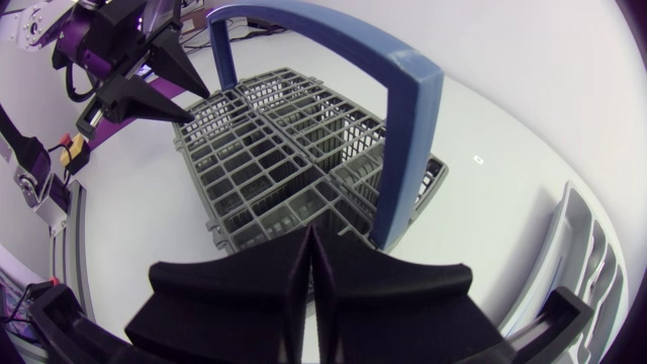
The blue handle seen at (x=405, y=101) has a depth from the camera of 6.3 cm.
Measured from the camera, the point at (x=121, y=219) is 25.5 cm away.
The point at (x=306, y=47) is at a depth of 64.6 cm.
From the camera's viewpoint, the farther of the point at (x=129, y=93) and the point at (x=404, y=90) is the point at (x=129, y=93).
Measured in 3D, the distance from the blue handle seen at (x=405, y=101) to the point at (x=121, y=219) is 38.7 cm.
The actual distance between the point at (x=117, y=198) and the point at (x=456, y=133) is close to 60.2 cm.
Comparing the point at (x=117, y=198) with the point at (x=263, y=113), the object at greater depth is the point at (x=117, y=198).
